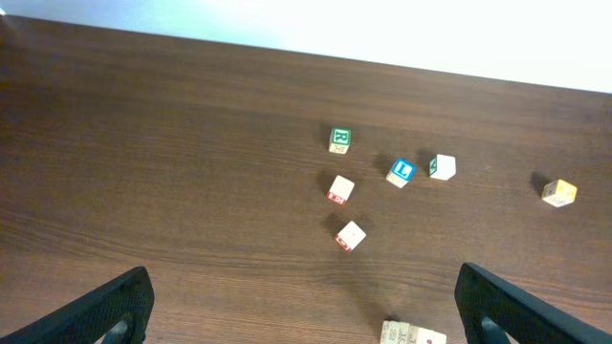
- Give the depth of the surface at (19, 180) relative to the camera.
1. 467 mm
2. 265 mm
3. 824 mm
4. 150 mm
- 1. 467 mm
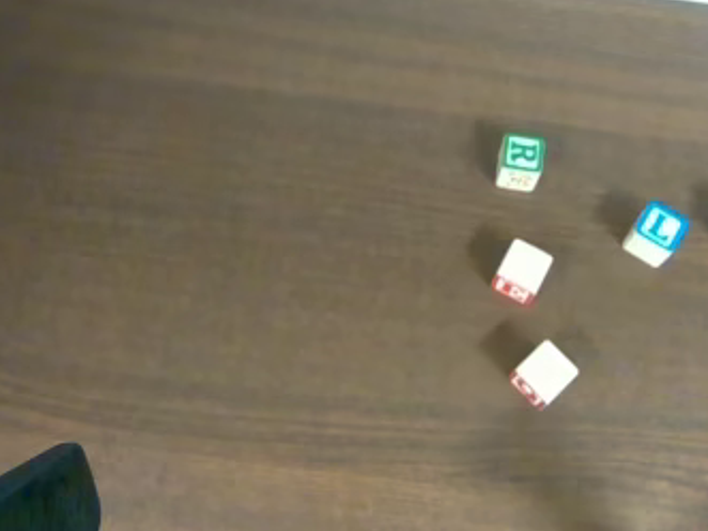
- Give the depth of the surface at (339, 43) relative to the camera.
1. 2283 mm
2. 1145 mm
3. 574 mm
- 3. 574 mm
